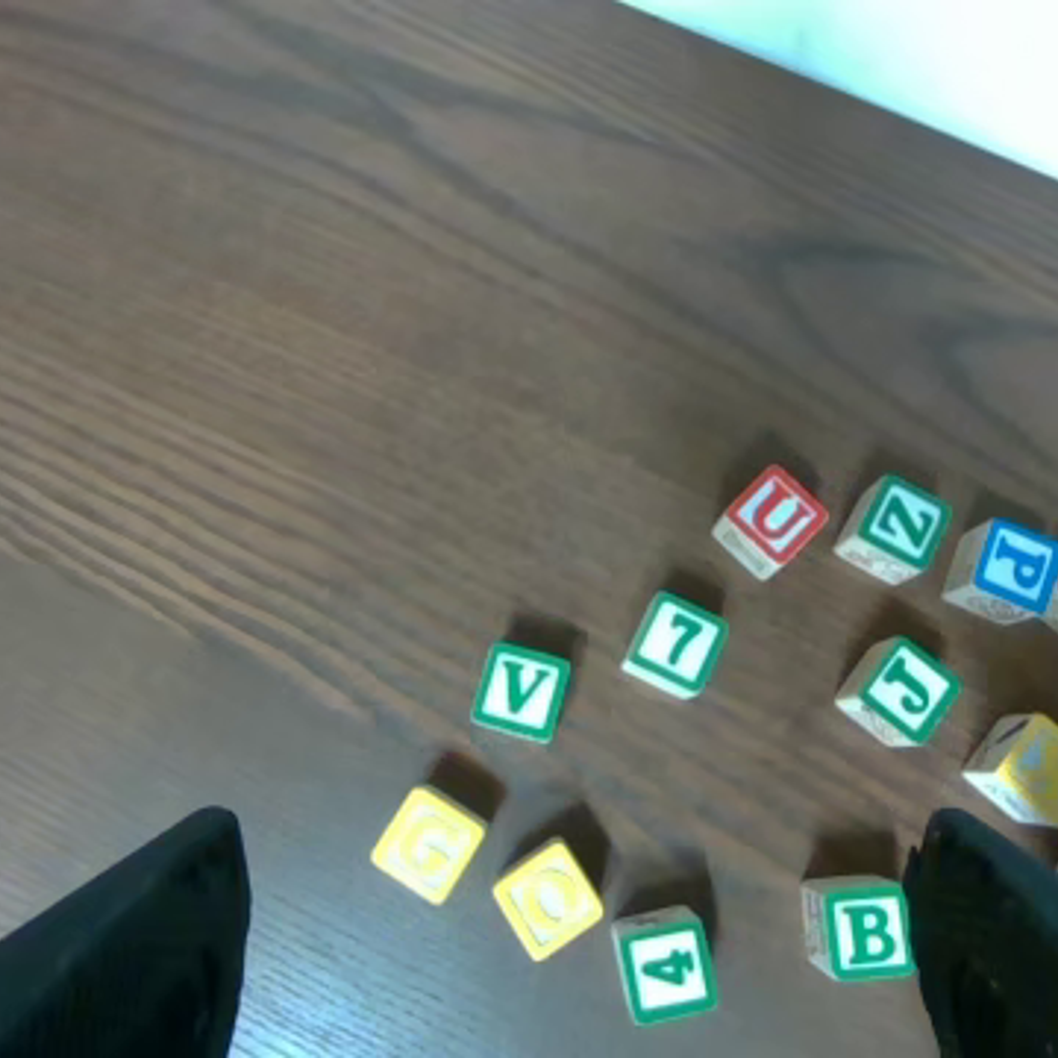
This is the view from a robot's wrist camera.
**Question:** How wide does the hand have to open to take the green-edged cube at (677, 645)?
**Answer:** 3.0cm

**Question:** What's the grasp width for the yellow cube at (436, 833)?
**Answer:** 3.0cm

**Question:** I want to know how far the yellow cube at (436, 833) is from the camera.
**Answer:** 33.5cm

**Question:** Estimate how far from the lens the green-edged cube at (677, 645) is.
**Answer:** 35.4cm

